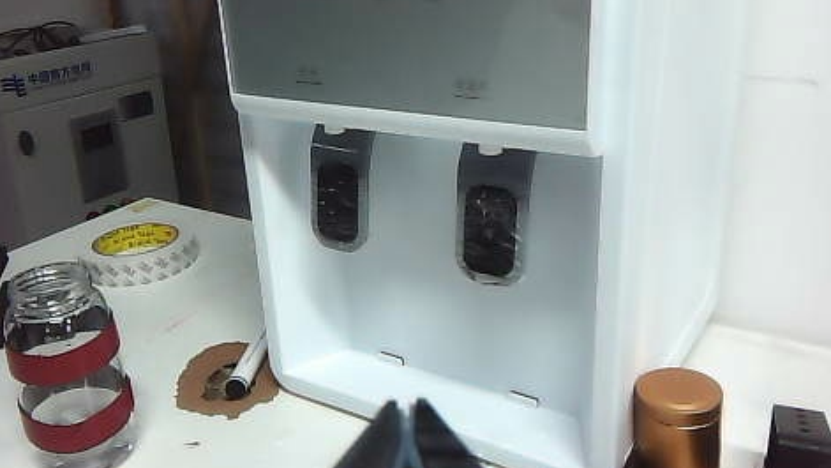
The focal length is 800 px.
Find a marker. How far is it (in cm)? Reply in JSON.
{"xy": [237, 387], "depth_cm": 57.6}
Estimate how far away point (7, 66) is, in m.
1.716
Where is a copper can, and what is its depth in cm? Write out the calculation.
Pixel: (676, 407)
Edges: (636, 437), (718, 437)
Size in pixels = 718 - 636 = 82 px
True size ≈ 4.4 cm
Distance = focal length * true size / size in pixels = 800 * 4.4 / 82 = 42.9 cm
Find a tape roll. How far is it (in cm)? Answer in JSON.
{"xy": [136, 255], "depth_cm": 75.9}
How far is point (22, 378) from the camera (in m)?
0.467
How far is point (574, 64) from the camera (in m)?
0.361
